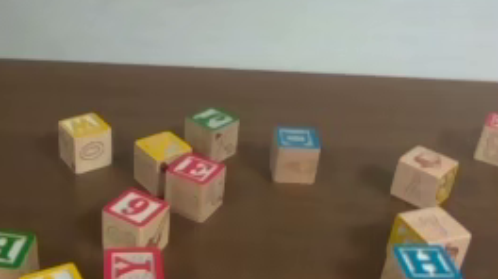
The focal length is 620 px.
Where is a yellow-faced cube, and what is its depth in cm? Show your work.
Location: (85, 134)
Endpoints: (84, 114), (84, 170)
Span in the image = 170 - 114 = 56 px
True span ≈ 4.2 cm
Distance = focal length × true span / span in the image = 620 × 4.2 / 56 = 46.5 cm
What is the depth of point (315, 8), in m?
0.59
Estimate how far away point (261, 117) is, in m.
0.54
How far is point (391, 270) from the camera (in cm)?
33.9
